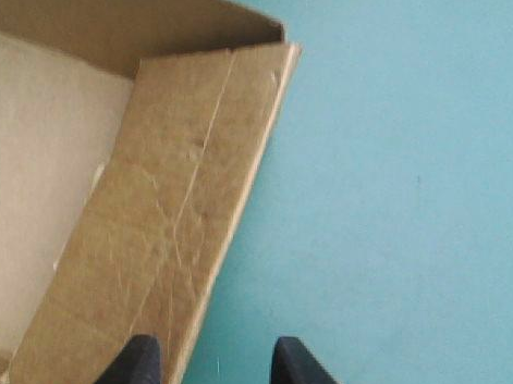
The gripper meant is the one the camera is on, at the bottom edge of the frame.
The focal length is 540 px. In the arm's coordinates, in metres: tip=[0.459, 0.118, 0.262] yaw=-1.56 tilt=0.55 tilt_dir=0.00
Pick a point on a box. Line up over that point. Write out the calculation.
Box: pixel (63, 149)
Where the gripper would land: (207, 353)
Error right in the image ≈ -0.085 m
Error up in the image ≈ 0.114 m
Image right, in the arm's axes = (cos(yaw), sin(yaw)) = (cos(-1.56), sin(-1.56)) = (0.011, -1.000)
Image up, in the arm's axes = (-sin(yaw), cos(yaw)) = (1.000, 0.011)
Move = error right × image right + error up × image up = -0.085 × (0.011, -1.000) + 0.114 × (1.000, 0.011) = (0.113, 0.086) m
New position = tip + move = (0.459, 0.118) + (0.113, 0.086) = (0.572, 0.204) m
Distance to move = √(0.113² + 0.086²) = 0.142 m
Lined up already (within 0.02 m)? 0.142 ≥ 0.02, so no
